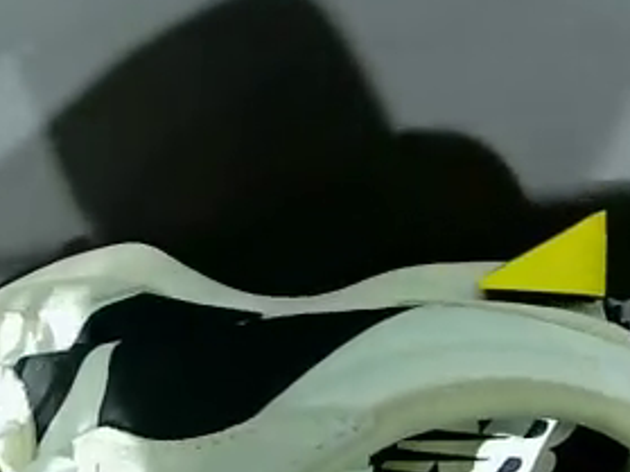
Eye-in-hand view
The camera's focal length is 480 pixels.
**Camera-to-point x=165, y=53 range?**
Point x=165, y=53 lies at roughly 15.9 cm from the camera.

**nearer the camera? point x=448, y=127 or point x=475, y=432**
Of point x=475, y=432 and point x=448, y=127, the one nearer the lens is point x=475, y=432.

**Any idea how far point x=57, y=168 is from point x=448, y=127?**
In the real scene, point x=57, y=168 and point x=448, y=127 are separated by 14.5 cm, point to point.

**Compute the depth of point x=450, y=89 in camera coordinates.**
The range from the camera to point x=450, y=89 is 14.8 cm.

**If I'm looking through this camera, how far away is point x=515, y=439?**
The distance between the lens and point x=515, y=439 is 11.1 cm.

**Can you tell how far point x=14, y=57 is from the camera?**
The camera sees point x=14, y=57 at a depth of 16.7 cm.

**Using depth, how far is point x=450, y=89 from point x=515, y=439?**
The distance from point x=450, y=89 to point x=515, y=439 is 10.6 cm.

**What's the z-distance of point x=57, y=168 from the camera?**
Seen from the camera, point x=57, y=168 lies at a depth of 16.9 cm.

